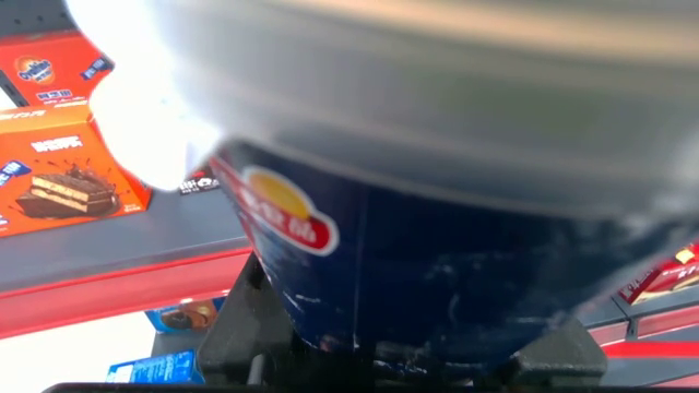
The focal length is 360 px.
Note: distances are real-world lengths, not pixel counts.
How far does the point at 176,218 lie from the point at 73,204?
3.23 inches

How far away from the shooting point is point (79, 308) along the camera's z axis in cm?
27.7

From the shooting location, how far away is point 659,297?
24.06 inches

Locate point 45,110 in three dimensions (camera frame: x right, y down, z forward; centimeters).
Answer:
(-22.2, -6.6, 26.0)

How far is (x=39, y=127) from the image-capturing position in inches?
9.81

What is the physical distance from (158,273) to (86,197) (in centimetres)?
9.0

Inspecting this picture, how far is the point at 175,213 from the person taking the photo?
0.312 m

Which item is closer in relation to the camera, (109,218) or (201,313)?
(109,218)

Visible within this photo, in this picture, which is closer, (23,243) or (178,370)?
(23,243)

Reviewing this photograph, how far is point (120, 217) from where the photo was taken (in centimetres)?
31.0

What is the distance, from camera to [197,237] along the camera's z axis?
0.293m

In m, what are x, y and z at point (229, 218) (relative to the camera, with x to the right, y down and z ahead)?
(-0.102, 0.015, 0.305)

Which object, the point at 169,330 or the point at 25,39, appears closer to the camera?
the point at 25,39

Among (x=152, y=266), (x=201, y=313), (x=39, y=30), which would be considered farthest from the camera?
(x=201, y=313)

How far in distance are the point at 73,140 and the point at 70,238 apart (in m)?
0.091

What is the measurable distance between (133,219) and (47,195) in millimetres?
64

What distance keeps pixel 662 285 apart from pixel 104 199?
790 mm

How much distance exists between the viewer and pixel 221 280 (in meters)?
0.289

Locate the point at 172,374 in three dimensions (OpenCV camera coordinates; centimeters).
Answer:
(-25.2, 24.8, 50.5)

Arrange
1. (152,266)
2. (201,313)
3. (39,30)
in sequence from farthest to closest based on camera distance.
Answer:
(201,313) → (39,30) → (152,266)

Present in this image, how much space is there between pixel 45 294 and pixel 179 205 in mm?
115

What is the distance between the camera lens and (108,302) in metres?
0.280

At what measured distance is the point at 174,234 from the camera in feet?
0.969
